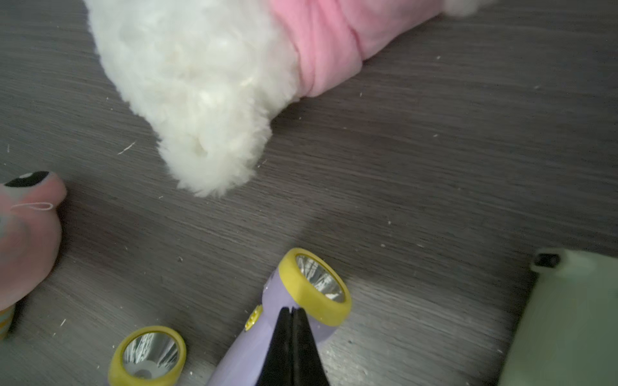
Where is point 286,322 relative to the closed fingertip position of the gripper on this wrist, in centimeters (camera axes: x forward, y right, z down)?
(-1.3, -0.5, -0.6)

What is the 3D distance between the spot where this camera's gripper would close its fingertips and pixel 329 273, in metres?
0.042

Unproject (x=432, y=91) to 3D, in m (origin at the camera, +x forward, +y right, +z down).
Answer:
(0.136, 0.085, -0.061)

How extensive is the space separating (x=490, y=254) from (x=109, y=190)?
11.95 inches

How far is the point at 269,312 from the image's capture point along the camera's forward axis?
4.48 inches

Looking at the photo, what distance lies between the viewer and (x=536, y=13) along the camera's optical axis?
12.4 cm

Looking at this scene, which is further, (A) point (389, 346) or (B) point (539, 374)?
(A) point (389, 346)

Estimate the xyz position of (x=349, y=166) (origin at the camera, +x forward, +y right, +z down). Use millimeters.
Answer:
(147, 35, -18)

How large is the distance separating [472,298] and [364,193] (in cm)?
8.1

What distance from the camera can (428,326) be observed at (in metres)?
0.128

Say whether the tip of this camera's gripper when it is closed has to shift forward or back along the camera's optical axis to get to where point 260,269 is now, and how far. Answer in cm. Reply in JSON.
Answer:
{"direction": "forward", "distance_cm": 6.5}

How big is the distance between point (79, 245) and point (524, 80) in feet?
1.221

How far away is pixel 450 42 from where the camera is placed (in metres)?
0.135

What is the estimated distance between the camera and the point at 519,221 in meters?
0.119

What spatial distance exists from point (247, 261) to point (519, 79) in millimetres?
202

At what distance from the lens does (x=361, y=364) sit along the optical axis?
13.7 centimetres

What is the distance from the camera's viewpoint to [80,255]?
0.212 metres

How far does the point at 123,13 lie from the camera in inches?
3.17

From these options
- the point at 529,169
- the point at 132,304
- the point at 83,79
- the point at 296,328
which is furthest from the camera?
the point at 83,79

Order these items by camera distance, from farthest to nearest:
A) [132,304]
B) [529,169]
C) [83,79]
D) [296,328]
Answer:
1. [83,79]
2. [132,304]
3. [529,169]
4. [296,328]

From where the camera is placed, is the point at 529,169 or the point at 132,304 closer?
the point at 529,169

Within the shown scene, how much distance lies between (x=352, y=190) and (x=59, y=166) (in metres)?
0.303

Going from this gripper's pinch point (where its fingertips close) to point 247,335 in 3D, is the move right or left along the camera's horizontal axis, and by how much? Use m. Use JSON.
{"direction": "left", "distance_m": 0.029}

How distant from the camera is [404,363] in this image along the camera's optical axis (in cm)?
13.0

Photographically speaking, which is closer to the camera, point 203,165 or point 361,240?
point 203,165

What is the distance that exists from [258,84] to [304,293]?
91mm

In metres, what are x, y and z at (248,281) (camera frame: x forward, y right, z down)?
(0.162, -0.036, 0.060)
